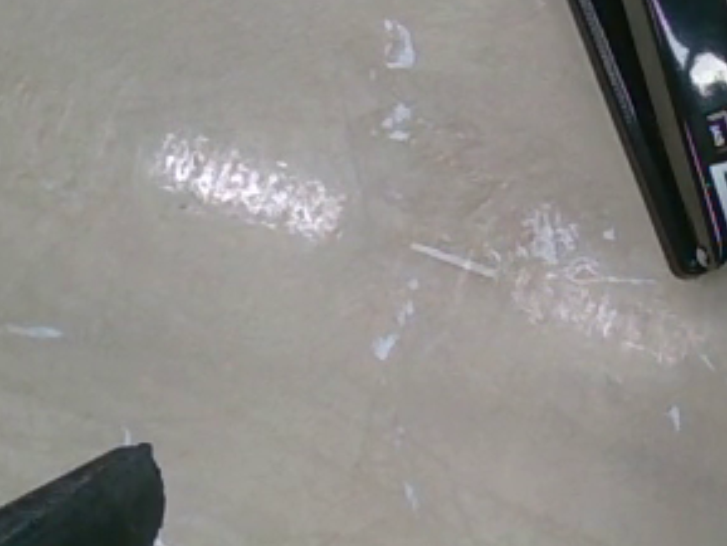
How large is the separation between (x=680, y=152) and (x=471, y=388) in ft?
0.303

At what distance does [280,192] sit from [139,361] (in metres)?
0.063

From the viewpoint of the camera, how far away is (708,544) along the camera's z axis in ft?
1.034

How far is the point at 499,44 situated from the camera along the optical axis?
1.061 ft

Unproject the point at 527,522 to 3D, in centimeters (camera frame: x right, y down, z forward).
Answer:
(4.9, 7.4, 31.7)

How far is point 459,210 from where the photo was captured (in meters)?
0.321

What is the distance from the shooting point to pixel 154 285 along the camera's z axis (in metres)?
0.322

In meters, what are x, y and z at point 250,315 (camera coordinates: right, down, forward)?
(-0.031, 0.013, 0.322)

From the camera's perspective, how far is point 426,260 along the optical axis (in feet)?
1.053

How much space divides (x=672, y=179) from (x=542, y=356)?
6.5cm

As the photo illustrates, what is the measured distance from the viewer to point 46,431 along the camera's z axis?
0.321 meters

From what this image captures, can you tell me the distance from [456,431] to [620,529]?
58mm

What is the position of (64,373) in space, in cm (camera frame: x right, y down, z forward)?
(-8.3, 2.9, 32.2)

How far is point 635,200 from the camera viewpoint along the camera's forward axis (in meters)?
0.320

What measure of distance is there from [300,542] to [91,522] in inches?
7.74

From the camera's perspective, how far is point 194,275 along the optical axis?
0.322m

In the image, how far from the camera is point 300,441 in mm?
320
